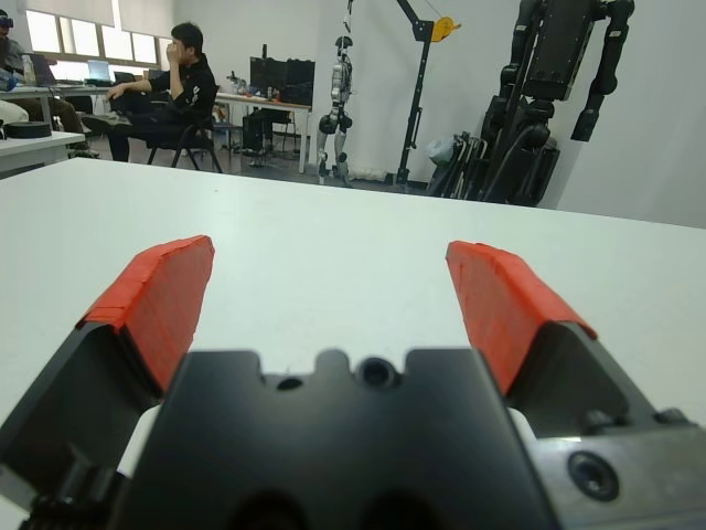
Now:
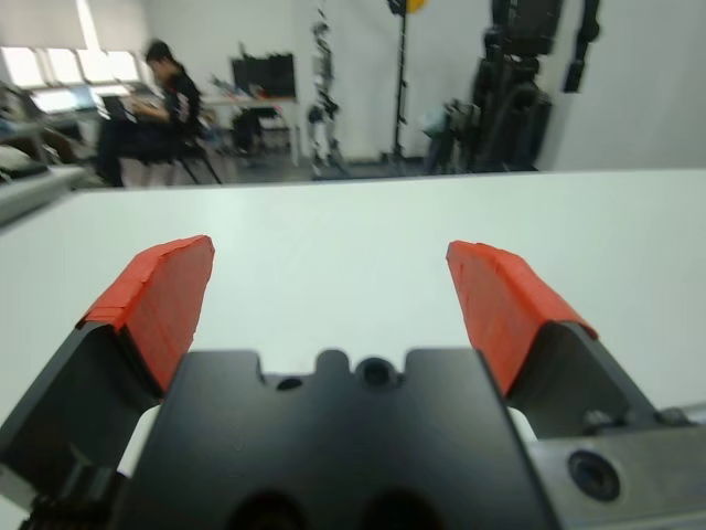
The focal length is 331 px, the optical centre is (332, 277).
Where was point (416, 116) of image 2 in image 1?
[425, 143]
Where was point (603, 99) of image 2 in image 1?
[608, 152]
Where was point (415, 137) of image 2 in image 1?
[421, 162]
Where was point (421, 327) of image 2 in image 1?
[418, 341]
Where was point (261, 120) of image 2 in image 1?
[273, 123]
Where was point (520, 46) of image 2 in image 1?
[536, 88]
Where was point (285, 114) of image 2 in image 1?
[297, 120]
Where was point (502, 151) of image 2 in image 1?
[505, 187]
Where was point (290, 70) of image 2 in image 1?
[309, 78]
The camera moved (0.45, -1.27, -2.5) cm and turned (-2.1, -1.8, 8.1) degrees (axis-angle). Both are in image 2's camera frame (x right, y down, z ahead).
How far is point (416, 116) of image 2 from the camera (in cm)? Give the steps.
Match in image 1: (425, 143)
Lens distortion: small
Without the rotation = (425, 143) rotated by (2.1, 1.8, -8.1) degrees = (417, 115)
Shift in x = 417 − 416 = 1 px, too small to triangulate
Estimated depth ≈ 348.7 cm
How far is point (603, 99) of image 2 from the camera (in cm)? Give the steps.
Match in image 1: (608, 152)
Lens distortion: small
Without the rotation = (608, 152) rotated by (2.1, 1.8, -8.1) degrees = (609, 94)
Shift in x = 609 − 603 = 6 px, too small to triangulate
Estimated depth ≈ 202.7 cm
